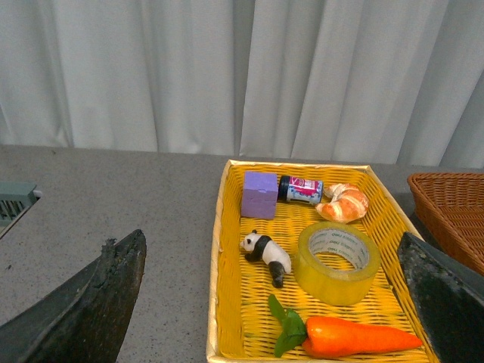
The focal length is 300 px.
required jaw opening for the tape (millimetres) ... 100
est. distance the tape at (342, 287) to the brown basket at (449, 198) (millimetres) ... 369
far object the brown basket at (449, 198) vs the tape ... brown basket
